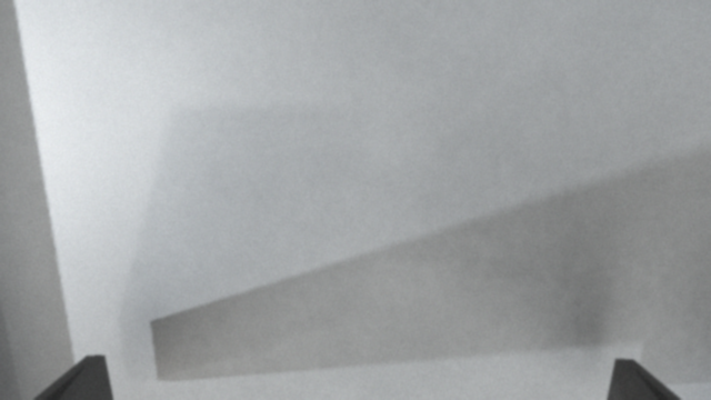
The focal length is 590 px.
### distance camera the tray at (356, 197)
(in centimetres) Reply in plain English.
The tray at (356, 197) is at a depth of 9.8 centimetres.

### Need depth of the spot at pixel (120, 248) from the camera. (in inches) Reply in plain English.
The distance between the lens and the spot at pixel (120, 248) is 4.0 inches.

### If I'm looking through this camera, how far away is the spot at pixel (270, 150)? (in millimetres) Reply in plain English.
From the lens, the spot at pixel (270, 150) is about 95 millimetres away.

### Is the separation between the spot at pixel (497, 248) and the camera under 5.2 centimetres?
no

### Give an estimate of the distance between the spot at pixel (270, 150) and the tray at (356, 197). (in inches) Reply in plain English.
The straight-line distance between the spot at pixel (270, 150) and the tray at (356, 197) is 0.6 inches.

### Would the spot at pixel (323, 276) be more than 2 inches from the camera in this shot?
yes

